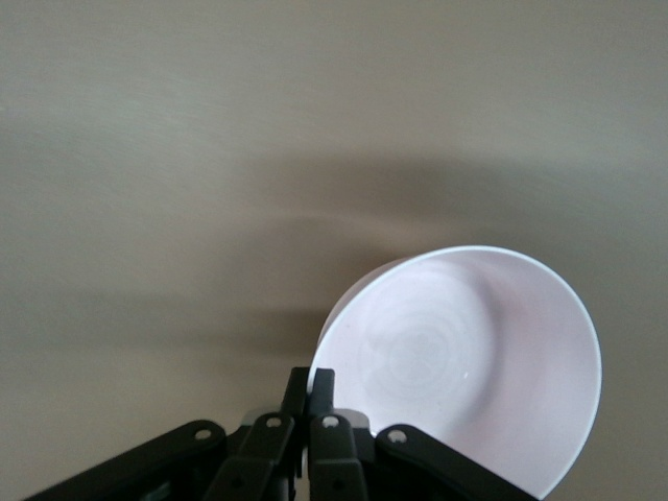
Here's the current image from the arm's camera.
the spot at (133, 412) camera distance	22.6cm.
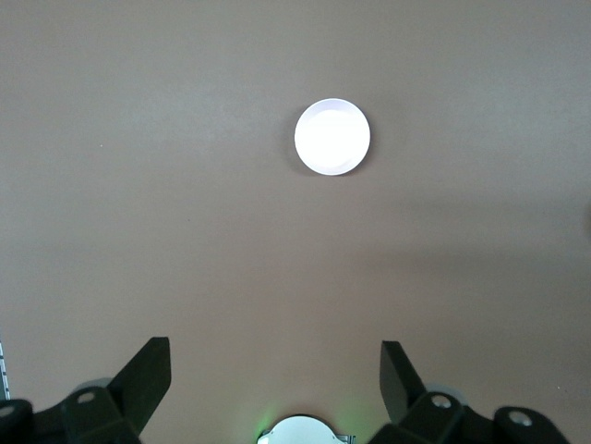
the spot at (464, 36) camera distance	56.5cm.
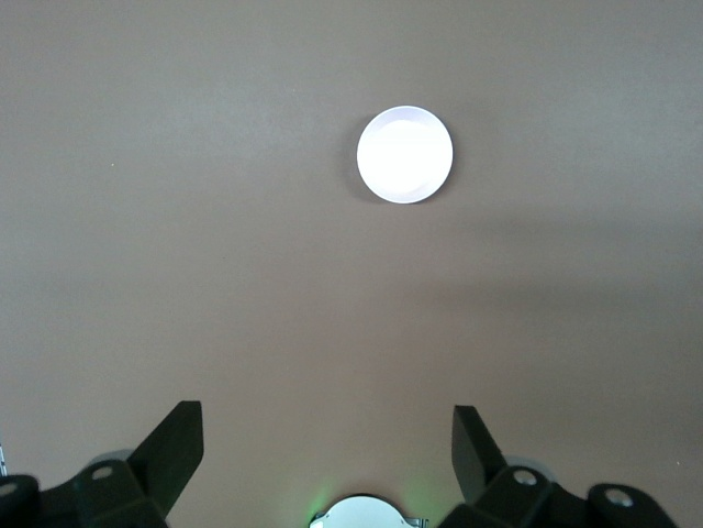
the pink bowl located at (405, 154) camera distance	56.5cm.
